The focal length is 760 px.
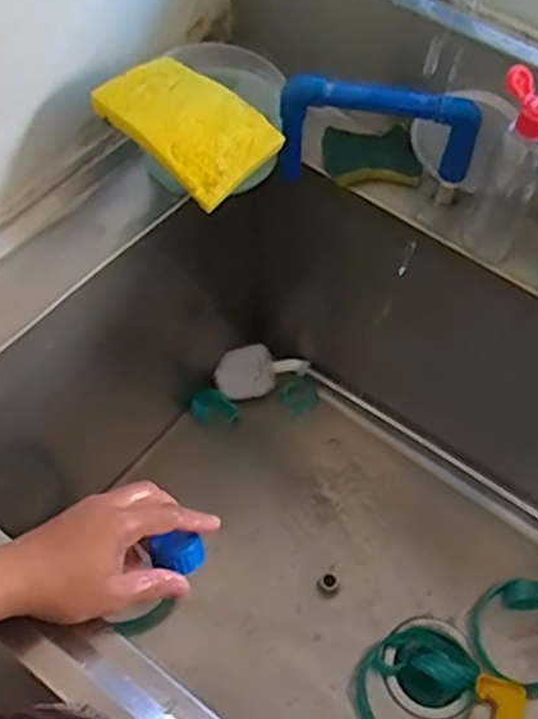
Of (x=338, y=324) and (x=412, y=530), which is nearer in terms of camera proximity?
(x=412, y=530)

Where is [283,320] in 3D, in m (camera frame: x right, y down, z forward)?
(0.020, -0.054, 1.064)

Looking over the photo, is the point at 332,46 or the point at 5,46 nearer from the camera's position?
the point at 5,46

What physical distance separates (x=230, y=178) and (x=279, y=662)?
551 millimetres

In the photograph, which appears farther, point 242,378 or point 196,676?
point 242,378

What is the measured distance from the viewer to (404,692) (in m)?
0.865

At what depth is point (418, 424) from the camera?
109.2 cm

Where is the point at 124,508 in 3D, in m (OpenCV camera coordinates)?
(-0.099, 0.102, 0.522)

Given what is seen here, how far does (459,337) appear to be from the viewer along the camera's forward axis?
1055 millimetres

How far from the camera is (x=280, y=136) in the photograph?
69.2 centimetres

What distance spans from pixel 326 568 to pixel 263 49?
2.009ft

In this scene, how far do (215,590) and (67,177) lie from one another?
511mm

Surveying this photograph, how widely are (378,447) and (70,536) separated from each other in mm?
601

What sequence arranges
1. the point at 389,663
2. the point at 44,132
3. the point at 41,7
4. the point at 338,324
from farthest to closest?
the point at 338,324 → the point at 389,663 → the point at 44,132 → the point at 41,7

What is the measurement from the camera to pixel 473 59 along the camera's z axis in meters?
0.655

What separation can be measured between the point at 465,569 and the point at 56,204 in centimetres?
64.4

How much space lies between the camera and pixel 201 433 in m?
1.042

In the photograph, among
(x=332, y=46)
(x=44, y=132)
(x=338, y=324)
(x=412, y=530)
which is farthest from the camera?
(x=338, y=324)

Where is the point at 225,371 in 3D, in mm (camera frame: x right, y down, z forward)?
(-58, 17, 1029)

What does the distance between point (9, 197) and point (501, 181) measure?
0.444 meters

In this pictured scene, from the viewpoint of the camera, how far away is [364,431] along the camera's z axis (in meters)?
1.039

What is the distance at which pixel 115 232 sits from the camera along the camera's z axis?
0.764m

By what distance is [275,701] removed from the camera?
2.786ft
